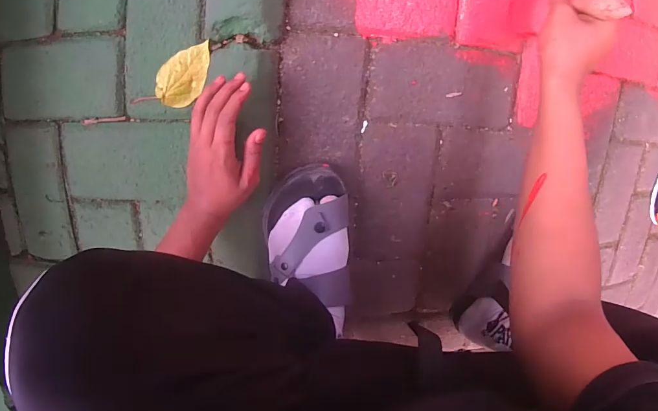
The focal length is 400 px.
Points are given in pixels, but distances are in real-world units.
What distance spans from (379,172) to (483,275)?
0.272 meters

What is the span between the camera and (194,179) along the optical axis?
1.424ft

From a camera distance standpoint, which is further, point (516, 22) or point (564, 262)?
point (516, 22)

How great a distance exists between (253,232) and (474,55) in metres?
0.368

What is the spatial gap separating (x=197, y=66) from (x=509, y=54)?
1.311 feet

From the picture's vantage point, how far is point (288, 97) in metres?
0.467

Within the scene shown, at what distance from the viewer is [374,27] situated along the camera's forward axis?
0.438m

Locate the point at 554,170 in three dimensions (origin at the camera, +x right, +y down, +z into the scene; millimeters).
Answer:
(205, -28, 322)

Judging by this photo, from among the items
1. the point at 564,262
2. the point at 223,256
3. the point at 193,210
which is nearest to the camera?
the point at 564,262

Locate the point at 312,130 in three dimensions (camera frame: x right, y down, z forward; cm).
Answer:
(-2.1, -9.2, 48.7)

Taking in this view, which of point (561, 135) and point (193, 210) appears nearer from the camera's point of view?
point (561, 135)

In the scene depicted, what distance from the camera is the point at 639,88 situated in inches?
19.89

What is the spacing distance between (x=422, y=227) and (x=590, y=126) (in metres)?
0.313

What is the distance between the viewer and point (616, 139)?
53.9 centimetres

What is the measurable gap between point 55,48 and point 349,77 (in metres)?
0.387

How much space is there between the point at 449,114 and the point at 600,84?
266 mm

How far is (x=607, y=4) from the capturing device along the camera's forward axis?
0.836 ft

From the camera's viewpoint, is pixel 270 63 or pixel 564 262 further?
pixel 270 63

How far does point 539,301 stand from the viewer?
0.310 metres

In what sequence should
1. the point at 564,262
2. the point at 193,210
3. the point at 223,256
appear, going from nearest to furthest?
the point at 564,262
the point at 193,210
the point at 223,256

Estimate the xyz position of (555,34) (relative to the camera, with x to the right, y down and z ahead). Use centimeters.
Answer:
(21.1, -16.0, 30.7)

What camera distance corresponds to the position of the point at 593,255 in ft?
1.016

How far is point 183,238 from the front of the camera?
1.409ft
